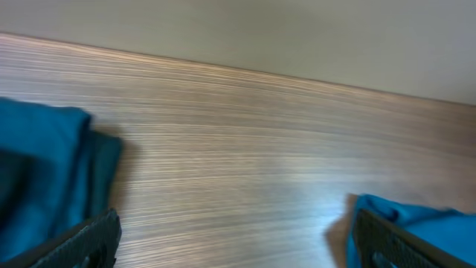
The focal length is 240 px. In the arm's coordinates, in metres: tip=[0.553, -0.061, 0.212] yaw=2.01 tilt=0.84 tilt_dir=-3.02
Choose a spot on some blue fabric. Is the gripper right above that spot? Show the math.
Blue fabric: at (445, 227)
Spot straight below the gripper: (176, 217)
Offset right in the picture: about 0.377 m
Offset up in the picture: about -0.010 m
Picture right, in the arm's axes = (cos(yaw), sin(yaw)) = (cos(2.01), sin(2.01)) = (-0.425, 0.905)
Picture up, in the arm's axes = (-sin(yaw), cos(yaw)) = (-0.905, -0.425)
Move = offset right * picture right + offset up * picture up = 0.377 * (-0.425, 0.905) + (-0.010) * (-0.905, -0.425) = (-0.151, 0.345) m
Goal = tip + move = (0.553, -0.061) + (-0.151, 0.345) = (0.402, 0.284) m
Distance to move = sqrt((-0.151)^2 + 0.345^2) = 0.377 m
Lined up (within 0.02 m)? 0.377 >= 0.02, so no
